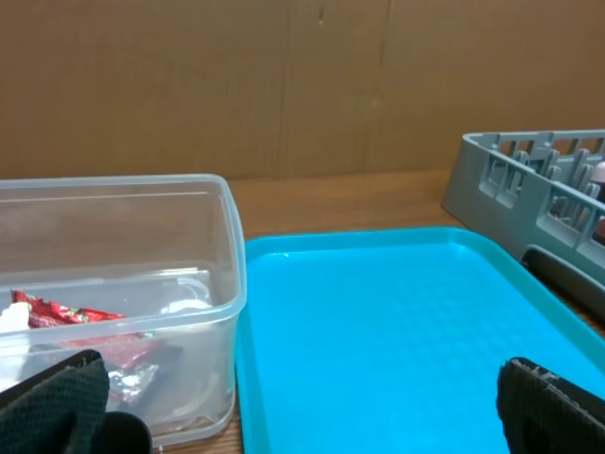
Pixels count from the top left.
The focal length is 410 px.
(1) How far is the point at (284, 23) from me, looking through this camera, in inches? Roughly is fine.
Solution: The depth is 21 inches.
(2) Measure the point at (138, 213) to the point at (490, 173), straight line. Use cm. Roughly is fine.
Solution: I get 41 centimeters.
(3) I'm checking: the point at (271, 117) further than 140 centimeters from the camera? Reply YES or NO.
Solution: NO.
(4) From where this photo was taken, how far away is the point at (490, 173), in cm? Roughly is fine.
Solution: I'd say 50 centimeters.
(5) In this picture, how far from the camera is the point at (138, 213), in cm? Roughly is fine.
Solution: The camera is 36 centimeters from the point at (138, 213).
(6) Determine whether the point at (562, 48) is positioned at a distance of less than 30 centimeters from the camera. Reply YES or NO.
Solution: NO.
